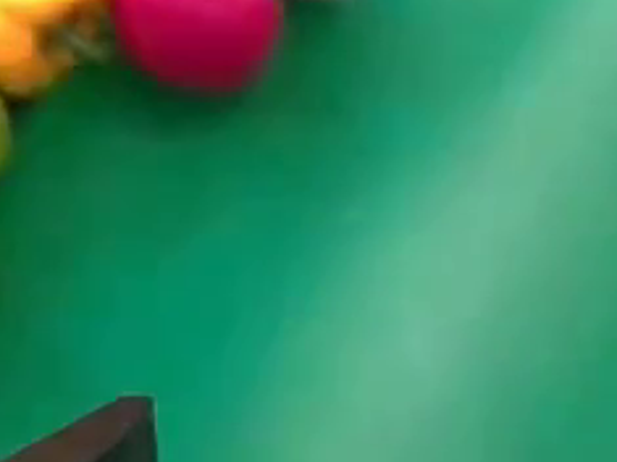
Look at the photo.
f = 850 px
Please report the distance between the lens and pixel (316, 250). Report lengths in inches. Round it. It's roughly 15 inches from the lens.
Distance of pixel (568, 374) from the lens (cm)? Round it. I'd say 37 centimeters.
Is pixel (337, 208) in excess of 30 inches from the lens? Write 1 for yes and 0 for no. 0
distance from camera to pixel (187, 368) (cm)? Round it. 35 centimeters or so.
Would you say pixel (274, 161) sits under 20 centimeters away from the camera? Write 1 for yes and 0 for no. 0
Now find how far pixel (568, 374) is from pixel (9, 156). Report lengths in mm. My estimate is 264 millimeters.
